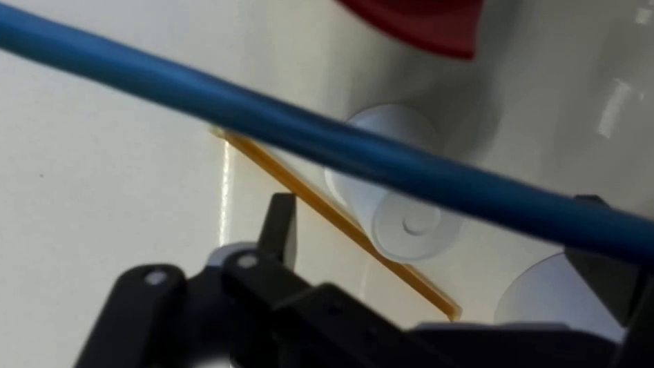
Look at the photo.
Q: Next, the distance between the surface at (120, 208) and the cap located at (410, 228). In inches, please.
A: 4.5 in.
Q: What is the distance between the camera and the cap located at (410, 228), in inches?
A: 7.1 in.
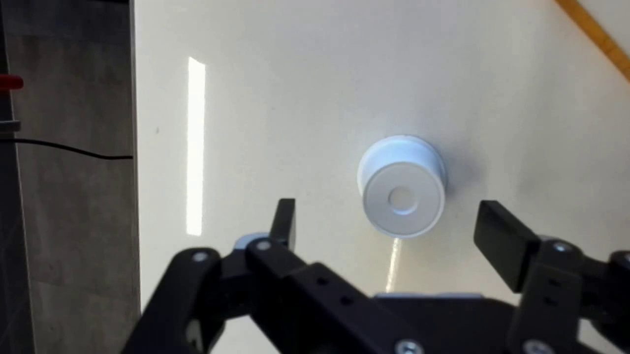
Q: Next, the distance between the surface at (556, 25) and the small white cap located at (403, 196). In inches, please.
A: 4.6 in.
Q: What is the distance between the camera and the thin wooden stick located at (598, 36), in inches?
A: 7.0 in.
